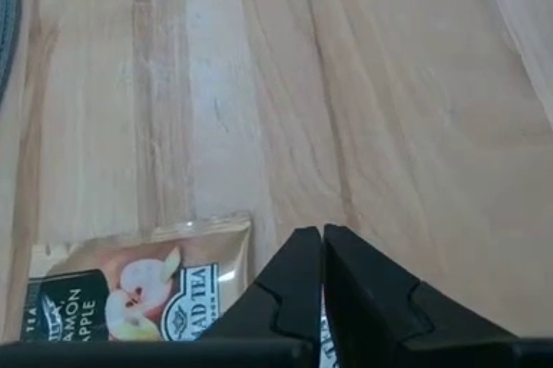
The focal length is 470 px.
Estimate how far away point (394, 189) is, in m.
0.15
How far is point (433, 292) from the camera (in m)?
0.07
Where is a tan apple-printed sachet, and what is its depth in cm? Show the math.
Position in the image: (128, 288)
Endpoints: (24, 306), (249, 272)
Size in pixels = √((249 − 24)² + (306 − 272)²) = 228 px
Physical size ≈ 7.6 cm
Distance = focal length × physical size ÷ size in pixels = 470 × 7.6 ÷ 228 = 15.7 cm
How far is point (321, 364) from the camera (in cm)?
12.7
